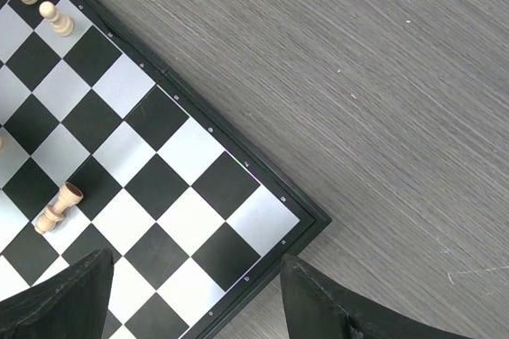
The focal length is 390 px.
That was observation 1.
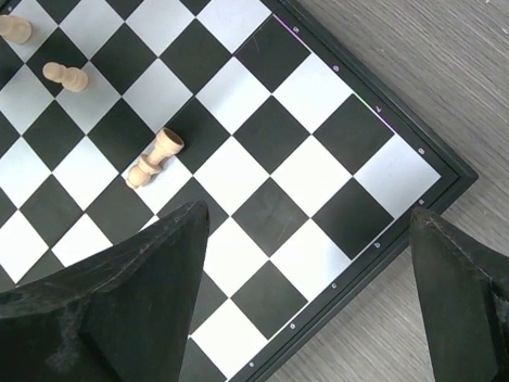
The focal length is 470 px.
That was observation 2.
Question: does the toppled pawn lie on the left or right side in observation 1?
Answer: left

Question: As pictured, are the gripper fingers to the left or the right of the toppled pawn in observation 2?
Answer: right

